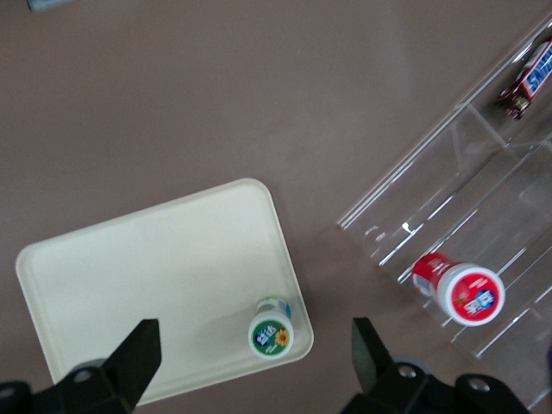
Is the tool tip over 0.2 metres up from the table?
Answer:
Yes.
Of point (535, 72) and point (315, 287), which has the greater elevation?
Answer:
It's point (535, 72).
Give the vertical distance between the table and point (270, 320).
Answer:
Its height is 0.075 metres.
